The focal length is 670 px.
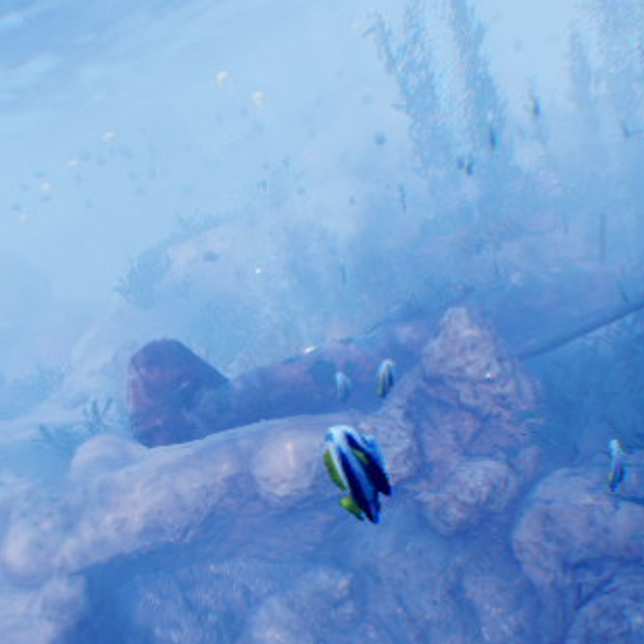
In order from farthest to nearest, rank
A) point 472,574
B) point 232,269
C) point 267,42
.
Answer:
point 267,42 > point 232,269 > point 472,574

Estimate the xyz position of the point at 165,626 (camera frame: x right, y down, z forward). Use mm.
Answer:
(-3349, 6618, 13317)

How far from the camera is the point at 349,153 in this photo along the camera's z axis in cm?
4719

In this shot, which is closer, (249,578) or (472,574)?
(472,574)

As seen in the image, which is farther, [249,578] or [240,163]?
[240,163]

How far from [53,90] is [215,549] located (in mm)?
33369

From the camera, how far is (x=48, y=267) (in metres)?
51.1

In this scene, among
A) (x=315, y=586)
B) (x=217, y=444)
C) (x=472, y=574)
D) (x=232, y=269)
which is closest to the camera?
(x=472, y=574)

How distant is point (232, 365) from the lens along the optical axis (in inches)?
855

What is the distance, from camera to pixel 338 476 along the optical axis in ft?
11.3

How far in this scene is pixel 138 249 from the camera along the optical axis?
5102 cm

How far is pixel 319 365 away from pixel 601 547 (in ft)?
18.8

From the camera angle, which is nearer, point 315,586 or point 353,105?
point 315,586

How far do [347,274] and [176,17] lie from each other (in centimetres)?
1833

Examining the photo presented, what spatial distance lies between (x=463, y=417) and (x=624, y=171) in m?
15.8

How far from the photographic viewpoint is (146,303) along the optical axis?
1079 inches

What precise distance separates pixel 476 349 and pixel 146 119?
1910 inches

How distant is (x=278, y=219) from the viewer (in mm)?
35274

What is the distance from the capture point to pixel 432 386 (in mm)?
12074

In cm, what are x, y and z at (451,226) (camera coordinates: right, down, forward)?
(370, -268, 2264)

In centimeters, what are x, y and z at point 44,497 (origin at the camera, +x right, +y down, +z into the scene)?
(-637, 397, 1413)

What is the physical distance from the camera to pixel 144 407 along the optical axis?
37.0ft

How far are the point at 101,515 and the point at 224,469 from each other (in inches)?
110
